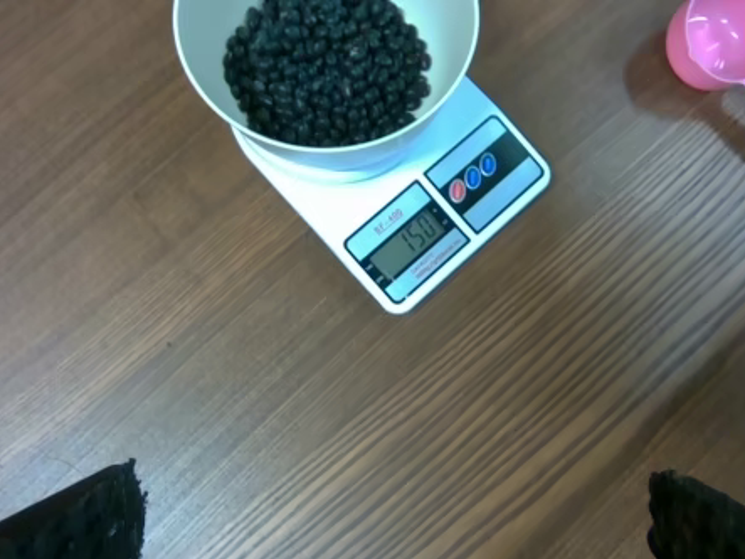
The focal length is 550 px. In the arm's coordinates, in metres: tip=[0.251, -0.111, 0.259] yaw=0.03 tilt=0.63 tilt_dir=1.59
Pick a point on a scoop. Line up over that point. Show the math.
Scoop: pixel (722, 31)
Spot straight below the gripper: (404, 424)
Error right in the image ≈ 0.224 m
Error up in the image ≈ 0.276 m
Image right, in the arm's axes = (cos(yaw), sin(yaw)) = (cos(0.03), sin(0.03)) = (1.000, 0.030)
Image up, in the arm's axes = (-sin(yaw), cos(yaw)) = (-0.030, 1.000)
Move = error right * image right + error up * image up = 0.224 * (1.000, 0.030) + 0.276 * (-0.030, 1.000) = (0.216, 0.283) m
New position = tip + move = (0.251, -0.111) + (0.216, 0.283) = (0.467, 0.172) m
Distance to move = sqrt(0.216^2 + 0.283^2) = 0.356 m
Lined up to begin with (within 0.02 m)? 0.356 >= 0.02, so no
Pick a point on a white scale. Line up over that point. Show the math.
White scale: pixel (404, 221)
Spot straight below the gripper: (404, 424)
Error right in the image ≈ -0.001 m
Error up in the image ≈ 0.133 m
Image right, in the arm's axes = (cos(yaw), sin(yaw)) = (cos(0.03), sin(0.03)) = (1.000, 0.030)
Image up, in the arm's axes = (-sin(yaw), cos(yaw)) = (-0.030, 1.000)
Move = error right * image right + error up * image up = -0.001 * (1.000, 0.030) + 0.133 * (-0.030, 1.000) = (-0.005, 0.133) m
New position = tip + move = (0.251, -0.111) + (-0.005, 0.133) = (0.246, 0.022) m
Distance to move = sqrt((-0.005)^2 + 0.133^2) = 0.133 m
Lined up to begin with (within 0.02 m)? 0.133 >= 0.02, so no
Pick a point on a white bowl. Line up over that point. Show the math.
White bowl: pixel (453, 32)
Spot straight below the gripper: (404, 424)
Error right in the image ≈ 0.027 m
Error up in the image ≈ 0.235 m
Image right, in the arm's axes = (cos(yaw), sin(yaw)) = (cos(0.03), sin(0.03)) = (1.000, 0.030)
Image up, in the arm's axes = (-sin(yaw), cos(yaw)) = (-0.030, 1.000)
Move = error right * image right + error up * image up = 0.027 * (1.000, 0.030) + 0.235 * (-0.030, 1.000) = (0.020, 0.236) m
New position = tip + move = (0.251, -0.111) + (0.020, 0.236) = (0.271, 0.125) m
Distance to move = sqrt(0.020^2 + 0.236^2) = 0.237 m
Lined up to begin with (within 0.02 m)? 0.237 >= 0.02, so no
